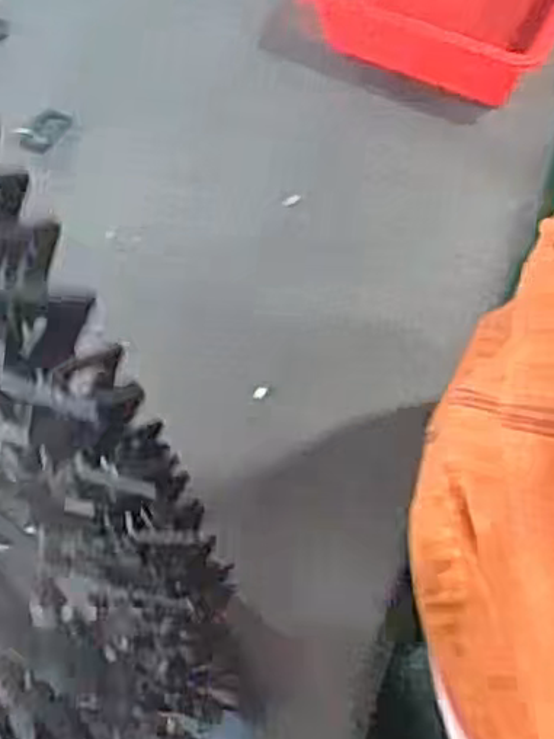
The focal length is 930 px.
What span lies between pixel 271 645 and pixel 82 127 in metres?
0.53

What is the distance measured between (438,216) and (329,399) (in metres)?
0.21

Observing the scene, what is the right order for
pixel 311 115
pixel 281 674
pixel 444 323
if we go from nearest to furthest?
pixel 281 674
pixel 444 323
pixel 311 115

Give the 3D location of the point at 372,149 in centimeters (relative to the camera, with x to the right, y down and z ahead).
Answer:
(9.5, -21.8, 89.9)

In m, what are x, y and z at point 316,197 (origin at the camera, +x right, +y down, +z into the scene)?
(0.037, -0.165, 0.872)

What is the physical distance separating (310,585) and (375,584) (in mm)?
50

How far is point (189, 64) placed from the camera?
930 millimetres

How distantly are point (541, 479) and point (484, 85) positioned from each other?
728 millimetres

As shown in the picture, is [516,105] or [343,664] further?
[516,105]

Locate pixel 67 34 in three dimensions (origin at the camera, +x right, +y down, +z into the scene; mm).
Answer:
(-230, -368, 966)

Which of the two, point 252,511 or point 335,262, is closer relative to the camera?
point 252,511

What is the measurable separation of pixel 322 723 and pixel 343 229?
16.36 inches

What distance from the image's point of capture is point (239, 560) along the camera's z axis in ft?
2.38

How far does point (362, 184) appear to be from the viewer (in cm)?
88.5

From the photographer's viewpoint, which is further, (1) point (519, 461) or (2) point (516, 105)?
(2) point (516, 105)

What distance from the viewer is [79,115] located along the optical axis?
919mm

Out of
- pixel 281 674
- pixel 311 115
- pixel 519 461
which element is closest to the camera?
pixel 519 461

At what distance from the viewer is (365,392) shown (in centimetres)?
79.6

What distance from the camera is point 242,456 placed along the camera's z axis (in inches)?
30.11

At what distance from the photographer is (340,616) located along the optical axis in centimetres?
71.9

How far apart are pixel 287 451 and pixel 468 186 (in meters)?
0.32

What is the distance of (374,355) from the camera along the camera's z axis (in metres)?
0.81

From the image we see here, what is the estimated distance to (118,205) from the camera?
2.836 ft
